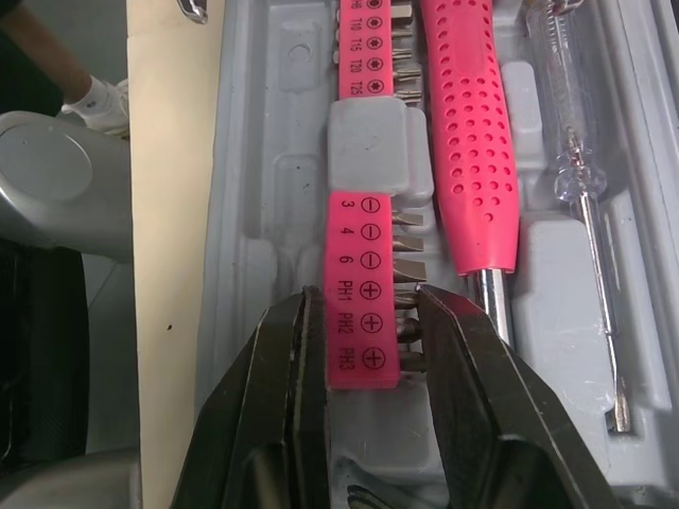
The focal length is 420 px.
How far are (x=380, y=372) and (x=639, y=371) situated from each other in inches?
2.45

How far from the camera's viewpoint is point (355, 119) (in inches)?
4.48

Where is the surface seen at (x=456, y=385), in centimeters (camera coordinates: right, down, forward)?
(1.9, 2.2, 6.9)

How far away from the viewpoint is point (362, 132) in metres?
0.113

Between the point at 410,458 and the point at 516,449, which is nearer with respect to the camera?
the point at 516,449

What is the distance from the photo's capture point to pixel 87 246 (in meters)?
0.288

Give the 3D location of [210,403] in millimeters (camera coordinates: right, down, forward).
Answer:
(-19, 22, 62)

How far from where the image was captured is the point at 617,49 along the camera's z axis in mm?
112

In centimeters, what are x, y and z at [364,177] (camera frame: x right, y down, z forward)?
(0.6, -2.1, 11.0)

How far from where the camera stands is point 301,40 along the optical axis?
13.5cm

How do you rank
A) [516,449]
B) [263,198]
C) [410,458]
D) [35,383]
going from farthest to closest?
[35,383]
[263,198]
[410,458]
[516,449]

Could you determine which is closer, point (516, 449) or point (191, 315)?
point (516, 449)

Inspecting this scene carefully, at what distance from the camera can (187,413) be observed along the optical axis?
0.112m

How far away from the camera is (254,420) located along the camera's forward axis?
0.188 ft

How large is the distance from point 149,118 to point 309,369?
11.3cm

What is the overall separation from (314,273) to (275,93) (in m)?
0.060

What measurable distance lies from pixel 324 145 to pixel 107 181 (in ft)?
0.748

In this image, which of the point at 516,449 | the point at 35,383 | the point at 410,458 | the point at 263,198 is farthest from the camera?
the point at 35,383

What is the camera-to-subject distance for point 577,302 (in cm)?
10.1

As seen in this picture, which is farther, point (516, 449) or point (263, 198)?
point (263, 198)

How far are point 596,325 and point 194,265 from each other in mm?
108

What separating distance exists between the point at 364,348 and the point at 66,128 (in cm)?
28.5

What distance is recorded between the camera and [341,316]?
9.7 centimetres
